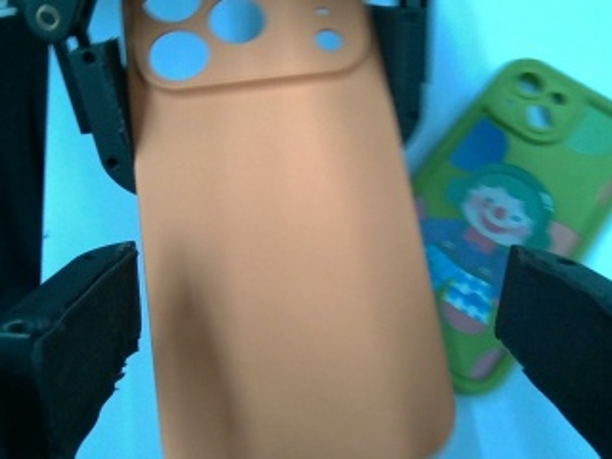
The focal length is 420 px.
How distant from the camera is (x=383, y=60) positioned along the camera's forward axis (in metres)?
0.126

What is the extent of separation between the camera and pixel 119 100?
103 millimetres

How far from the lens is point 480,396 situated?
16.9cm

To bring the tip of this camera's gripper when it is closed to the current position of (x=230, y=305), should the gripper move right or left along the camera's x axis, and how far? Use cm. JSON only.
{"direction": "left", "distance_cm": 2.0}

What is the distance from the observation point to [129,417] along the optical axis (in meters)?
0.160

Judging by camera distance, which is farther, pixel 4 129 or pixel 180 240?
pixel 4 129

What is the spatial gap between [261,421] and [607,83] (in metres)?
0.232

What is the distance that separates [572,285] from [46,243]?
7.66 inches

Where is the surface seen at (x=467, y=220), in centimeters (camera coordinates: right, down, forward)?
(6.8, -0.4, 18.0)

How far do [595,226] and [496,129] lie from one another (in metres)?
0.058

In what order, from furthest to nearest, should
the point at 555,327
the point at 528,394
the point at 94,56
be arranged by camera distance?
the point at 528,394, the point at 94,56, the point at 555,327

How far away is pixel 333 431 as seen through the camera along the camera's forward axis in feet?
0.336

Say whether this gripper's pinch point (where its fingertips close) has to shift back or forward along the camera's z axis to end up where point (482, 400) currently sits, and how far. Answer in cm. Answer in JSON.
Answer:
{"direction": "forward", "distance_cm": 5.6}

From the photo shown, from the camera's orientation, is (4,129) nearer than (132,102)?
No

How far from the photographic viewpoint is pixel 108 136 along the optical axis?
0.106m

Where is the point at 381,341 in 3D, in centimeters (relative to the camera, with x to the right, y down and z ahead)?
(1.9, 2.9, 10.8)

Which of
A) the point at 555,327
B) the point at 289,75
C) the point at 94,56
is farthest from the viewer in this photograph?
the point at 289,75

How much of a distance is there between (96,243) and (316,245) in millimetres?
120

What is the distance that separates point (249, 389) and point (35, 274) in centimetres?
21.8

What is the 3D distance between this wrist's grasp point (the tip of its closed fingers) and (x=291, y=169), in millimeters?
23

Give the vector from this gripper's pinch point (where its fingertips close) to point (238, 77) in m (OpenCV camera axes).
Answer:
(-0.020, -0.049, 0.003)

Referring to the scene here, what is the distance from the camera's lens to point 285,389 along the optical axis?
0.339 feet

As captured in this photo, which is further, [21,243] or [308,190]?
[21,243]

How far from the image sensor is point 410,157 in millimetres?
199

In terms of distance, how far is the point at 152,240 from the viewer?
0.349ft

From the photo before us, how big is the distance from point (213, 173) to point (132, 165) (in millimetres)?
22

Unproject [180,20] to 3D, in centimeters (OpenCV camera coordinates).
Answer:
(-3.6, -6.0, 11.6)
